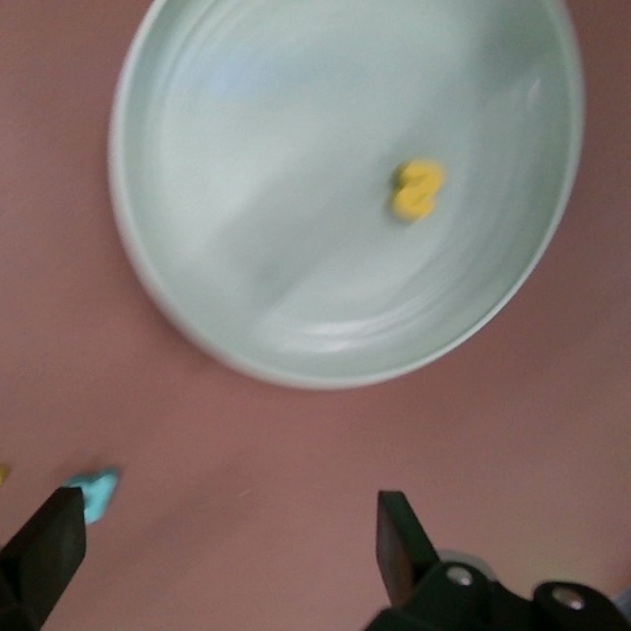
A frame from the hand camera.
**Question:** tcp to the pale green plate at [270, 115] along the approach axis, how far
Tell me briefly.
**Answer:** 2.8 inches forward.

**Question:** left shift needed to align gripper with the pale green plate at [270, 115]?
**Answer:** no

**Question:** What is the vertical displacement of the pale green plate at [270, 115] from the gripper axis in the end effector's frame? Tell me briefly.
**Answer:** Looks like 5.5 inches up.

